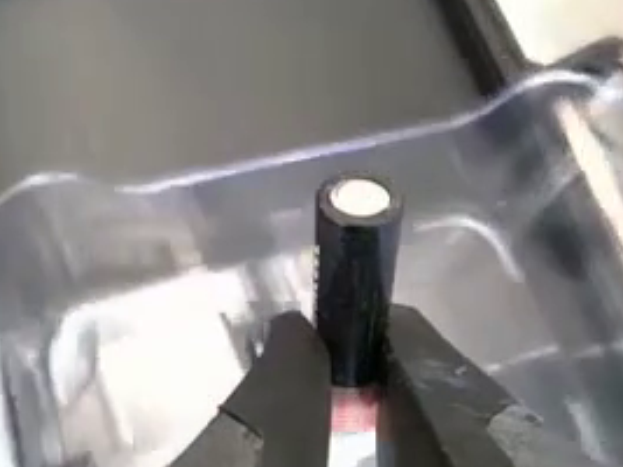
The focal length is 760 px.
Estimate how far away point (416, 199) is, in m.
0.394
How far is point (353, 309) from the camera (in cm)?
9.3
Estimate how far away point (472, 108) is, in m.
0.425
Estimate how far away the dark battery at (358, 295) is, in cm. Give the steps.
Actual size ≈ 2.5 cm
Edges: (358, 176), (358, 391)
Size in pixels = 391 - 176 = 215 px
Depth = focal length · actual size / size in pixels = 760 · 2.5 / 215 = 8.8 cm
